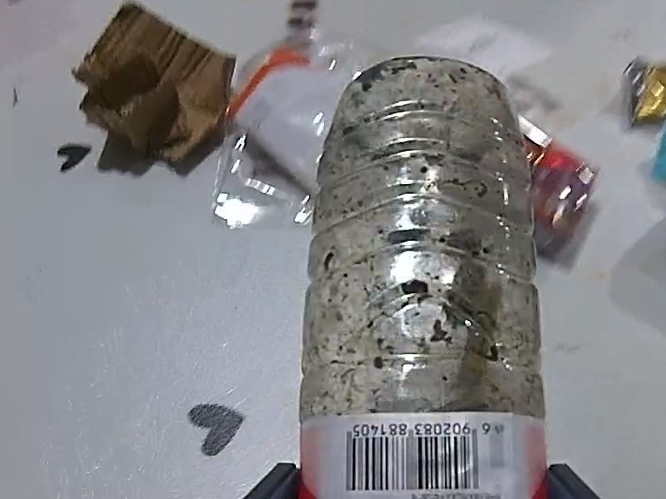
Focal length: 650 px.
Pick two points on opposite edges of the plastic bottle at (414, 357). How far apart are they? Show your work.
Actual size: about 4.9 cm
Endpoints: (302, 357), (538, 357)
Size in the image = 538 - 302 = 236 px
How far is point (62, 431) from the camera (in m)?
0.267
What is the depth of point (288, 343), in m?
0.301
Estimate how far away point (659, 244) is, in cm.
35.0
